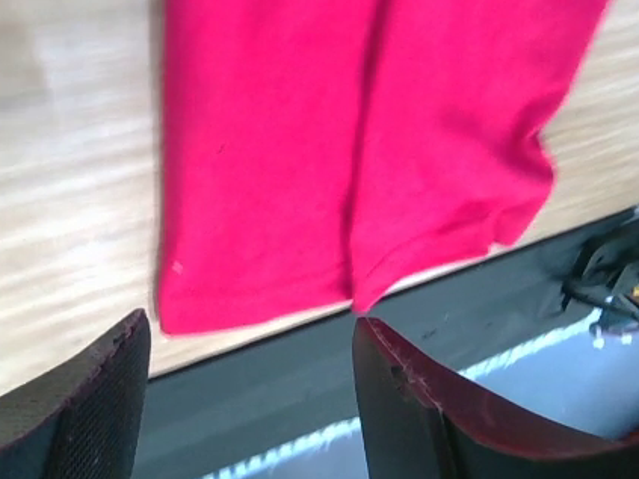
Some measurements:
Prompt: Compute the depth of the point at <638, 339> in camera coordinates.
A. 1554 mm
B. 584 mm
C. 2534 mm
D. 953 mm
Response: B

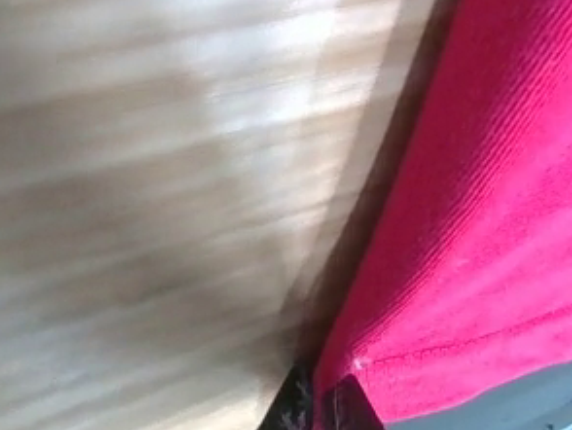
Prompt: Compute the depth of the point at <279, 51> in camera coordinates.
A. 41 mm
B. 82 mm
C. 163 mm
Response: B

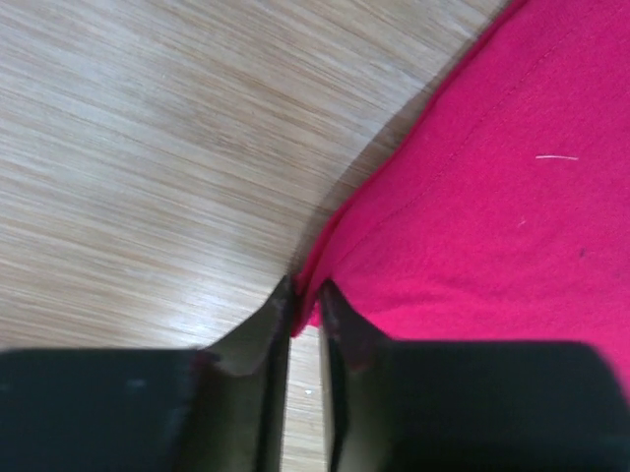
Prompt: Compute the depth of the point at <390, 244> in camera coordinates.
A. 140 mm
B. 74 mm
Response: A

